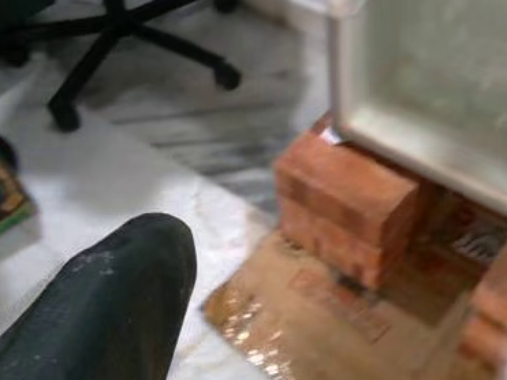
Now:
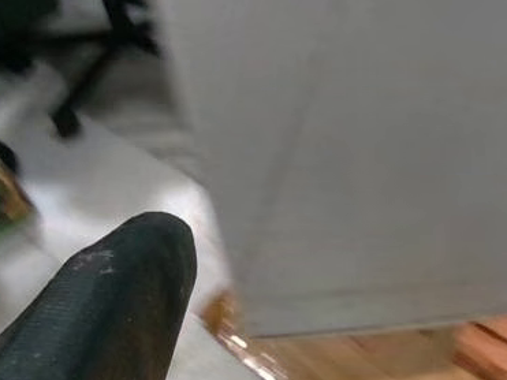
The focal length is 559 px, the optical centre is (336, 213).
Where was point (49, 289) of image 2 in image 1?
on the gripper
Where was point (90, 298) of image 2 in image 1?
on the gripper
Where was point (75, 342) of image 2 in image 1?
on the gripper
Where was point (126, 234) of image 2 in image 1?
on the gripper
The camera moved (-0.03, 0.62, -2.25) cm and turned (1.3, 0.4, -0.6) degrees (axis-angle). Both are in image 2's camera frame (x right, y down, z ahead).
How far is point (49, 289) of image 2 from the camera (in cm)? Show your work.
In image 1: it moves with the camera, so can't triangulate
Depth by eye ≈ 7.1 cm
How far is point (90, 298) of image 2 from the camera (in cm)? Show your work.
In image 1: it moves with the camera, so can't triangulate
Depth by eye ≈ 6.7 cm
